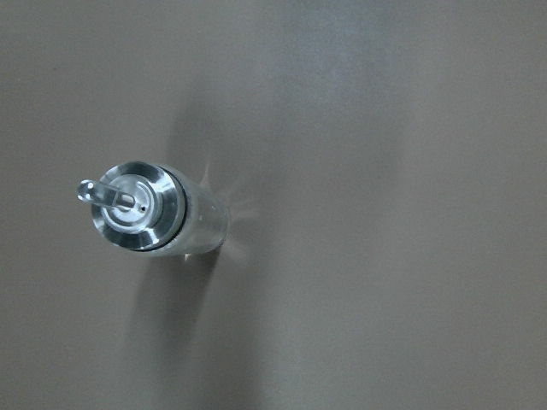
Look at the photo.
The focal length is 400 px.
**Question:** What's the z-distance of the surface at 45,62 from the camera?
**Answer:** 0.401 metres

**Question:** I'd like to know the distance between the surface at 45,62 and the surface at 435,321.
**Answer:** 0.465 metres

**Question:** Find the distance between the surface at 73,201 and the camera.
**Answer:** 0.391 metres

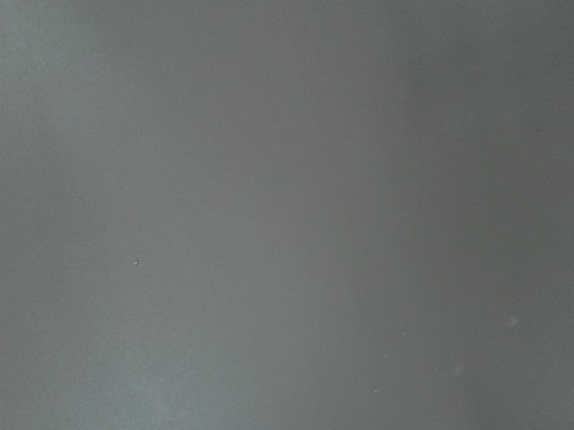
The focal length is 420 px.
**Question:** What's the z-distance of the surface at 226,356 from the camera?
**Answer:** 0.377 metres

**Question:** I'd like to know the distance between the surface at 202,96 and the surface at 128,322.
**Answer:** 0.212 metres

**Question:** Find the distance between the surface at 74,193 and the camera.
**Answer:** 0.370 metres

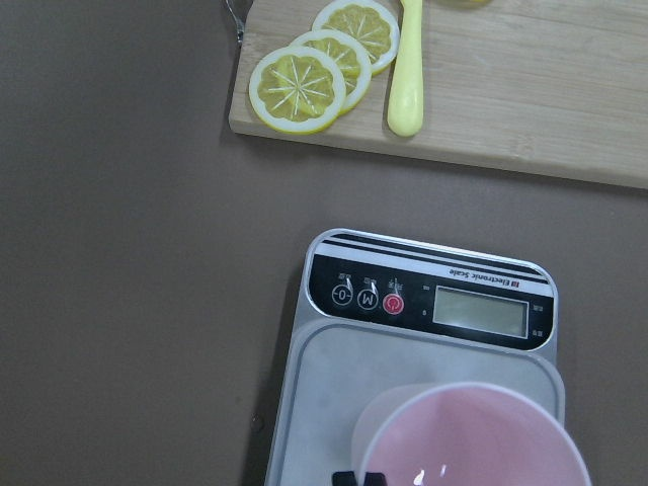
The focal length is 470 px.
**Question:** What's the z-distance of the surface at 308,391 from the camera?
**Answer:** 0.234 metres

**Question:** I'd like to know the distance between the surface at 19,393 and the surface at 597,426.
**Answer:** 0.330 metres

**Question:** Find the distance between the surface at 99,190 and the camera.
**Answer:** 0.288 metres

